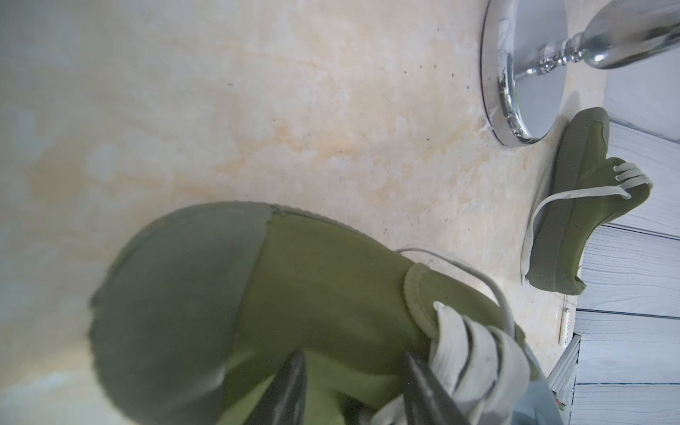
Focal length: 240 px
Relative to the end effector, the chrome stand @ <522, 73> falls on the right.
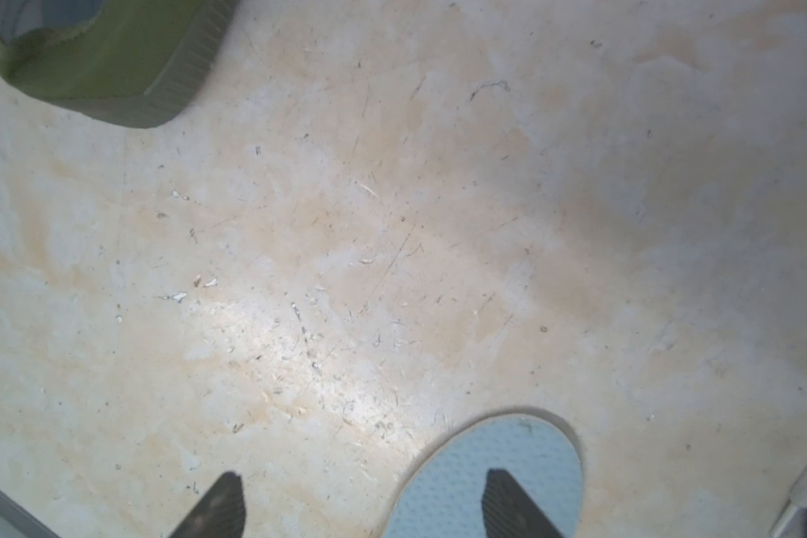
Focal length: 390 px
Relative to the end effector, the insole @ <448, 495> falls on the right.
